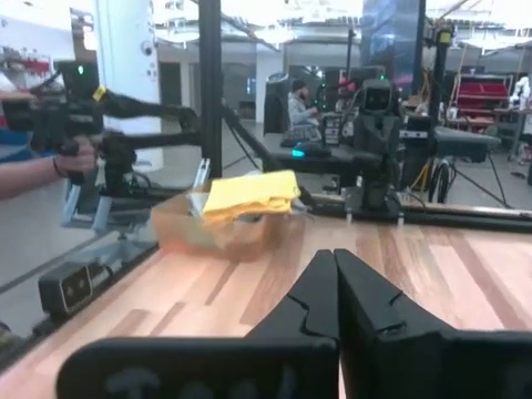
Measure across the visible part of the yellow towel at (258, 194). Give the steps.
True span ≈ 15.1 cm
Edge pixels: (206, 202), (298, 189)
Span in the image = √((298 - 206)² + (202 - 189)²) = 93 px
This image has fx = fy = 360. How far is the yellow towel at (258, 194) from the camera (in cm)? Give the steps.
Distance = focal length × true span / span in the image = 360 × 15.1 / 93 = 58.5 cm
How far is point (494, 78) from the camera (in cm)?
427.2
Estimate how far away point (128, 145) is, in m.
0.815
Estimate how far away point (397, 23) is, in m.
1.157
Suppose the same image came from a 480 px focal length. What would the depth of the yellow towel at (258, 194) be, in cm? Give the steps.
Distance = focal length × true span / span in the image = 480 × 15.1 / 93 = 77.9 cm
